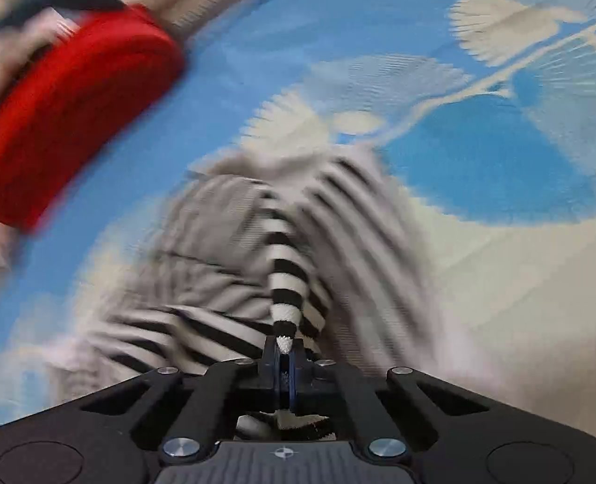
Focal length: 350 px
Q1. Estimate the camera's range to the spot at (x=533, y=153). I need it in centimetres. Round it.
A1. 21 cm.

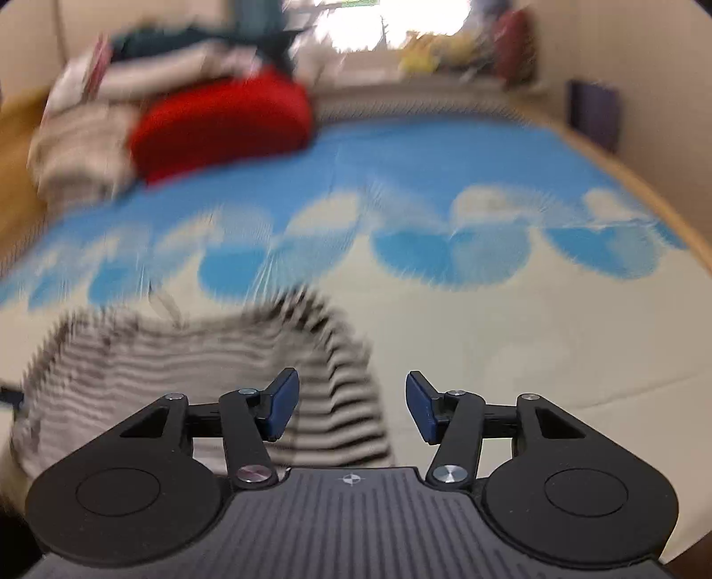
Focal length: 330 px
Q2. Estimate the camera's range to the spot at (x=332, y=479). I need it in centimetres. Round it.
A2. 6 cm.

